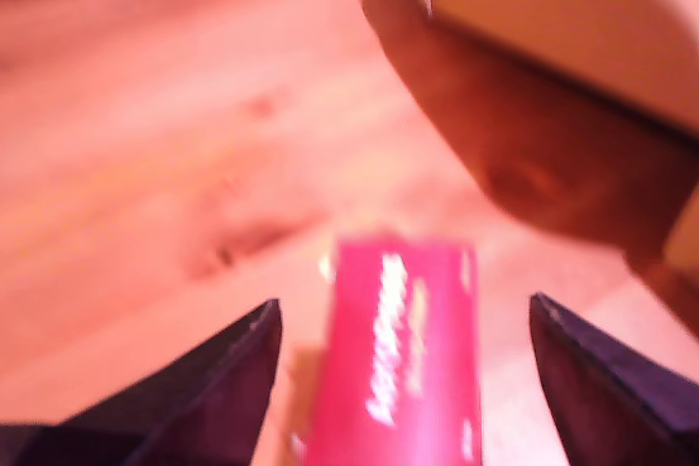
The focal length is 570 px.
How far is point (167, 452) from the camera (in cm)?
7.8
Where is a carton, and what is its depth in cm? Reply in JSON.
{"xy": [396, 365], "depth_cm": 13.7}
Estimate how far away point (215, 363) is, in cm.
9.6
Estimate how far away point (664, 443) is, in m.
0.075
